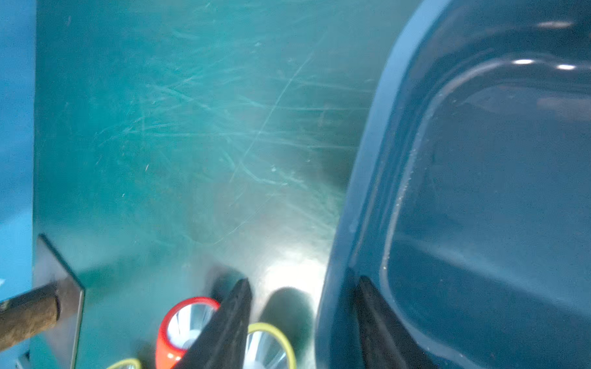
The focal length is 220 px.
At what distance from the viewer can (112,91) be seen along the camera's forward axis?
224mm

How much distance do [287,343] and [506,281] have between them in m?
0.122

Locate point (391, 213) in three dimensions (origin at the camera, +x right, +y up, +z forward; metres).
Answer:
(0.052, -0.014, 0.121)

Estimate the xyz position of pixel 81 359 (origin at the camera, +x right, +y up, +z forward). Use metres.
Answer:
(-0.288, -0.220, 0.305)

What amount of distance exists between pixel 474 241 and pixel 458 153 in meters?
0.040

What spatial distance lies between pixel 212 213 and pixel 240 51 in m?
0.117

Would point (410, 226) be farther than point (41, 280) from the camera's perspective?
No

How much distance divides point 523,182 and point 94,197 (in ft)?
1.225

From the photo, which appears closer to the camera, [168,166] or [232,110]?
[232,110]

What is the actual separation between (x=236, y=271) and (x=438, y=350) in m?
0.133

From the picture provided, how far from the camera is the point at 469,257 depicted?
10.8 centimetres

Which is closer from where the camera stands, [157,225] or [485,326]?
[485,326]

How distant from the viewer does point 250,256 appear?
0.544 feet

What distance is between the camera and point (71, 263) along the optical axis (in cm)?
29.9

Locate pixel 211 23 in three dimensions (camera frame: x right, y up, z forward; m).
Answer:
(-0.064, 0.115, 0.162)

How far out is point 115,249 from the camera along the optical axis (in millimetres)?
246

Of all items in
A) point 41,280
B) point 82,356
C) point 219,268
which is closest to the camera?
point 219,268

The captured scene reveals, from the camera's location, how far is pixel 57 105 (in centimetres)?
28.0

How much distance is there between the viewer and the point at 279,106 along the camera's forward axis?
0.473 feet

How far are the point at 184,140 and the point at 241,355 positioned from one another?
154 millimetres

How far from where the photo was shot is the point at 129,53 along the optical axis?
0.680ft

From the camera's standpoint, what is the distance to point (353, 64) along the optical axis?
12.2 cm

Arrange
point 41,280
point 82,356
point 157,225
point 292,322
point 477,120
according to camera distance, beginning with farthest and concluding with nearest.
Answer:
point 41,280, point 82,356, point 157,225, point 292,322, point 477,120
